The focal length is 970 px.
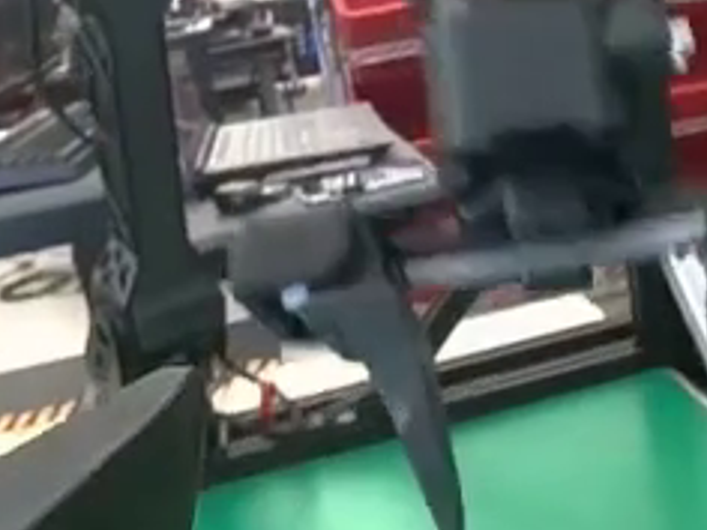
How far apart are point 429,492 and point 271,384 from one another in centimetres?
47.0

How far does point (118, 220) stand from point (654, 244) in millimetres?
409

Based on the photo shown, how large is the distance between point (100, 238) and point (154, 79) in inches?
19.32

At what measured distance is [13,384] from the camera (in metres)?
3.227

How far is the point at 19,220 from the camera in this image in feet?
3.369

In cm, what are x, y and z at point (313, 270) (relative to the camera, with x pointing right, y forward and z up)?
(-1.1, 27.1, -0.2)

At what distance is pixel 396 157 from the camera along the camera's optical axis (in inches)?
49.21

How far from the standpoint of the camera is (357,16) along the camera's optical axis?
96.38 inches

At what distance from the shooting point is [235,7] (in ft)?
11.391

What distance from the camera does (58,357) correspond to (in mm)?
3329

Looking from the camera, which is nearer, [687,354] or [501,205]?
[501,205]

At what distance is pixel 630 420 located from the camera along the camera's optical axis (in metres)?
0.647

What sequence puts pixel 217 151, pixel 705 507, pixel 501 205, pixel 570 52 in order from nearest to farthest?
pixel 570 52 < pixel 501 205 < pixel 705 507 < pixel 217 151

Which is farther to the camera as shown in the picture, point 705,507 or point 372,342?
point 705,507

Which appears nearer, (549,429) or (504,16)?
(504,16)

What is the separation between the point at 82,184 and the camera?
1056 mm

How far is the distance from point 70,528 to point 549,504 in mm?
535

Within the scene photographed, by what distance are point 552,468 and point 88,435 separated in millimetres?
561

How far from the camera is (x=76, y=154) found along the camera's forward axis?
1.093m

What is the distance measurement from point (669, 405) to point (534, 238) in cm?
43.0

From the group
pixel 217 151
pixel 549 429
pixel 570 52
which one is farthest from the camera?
pixel 217 151

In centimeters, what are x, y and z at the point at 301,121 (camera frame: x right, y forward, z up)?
(-8.0, 153.4, 22.7)

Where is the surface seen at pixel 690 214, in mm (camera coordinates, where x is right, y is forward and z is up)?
(97, 273, 15)
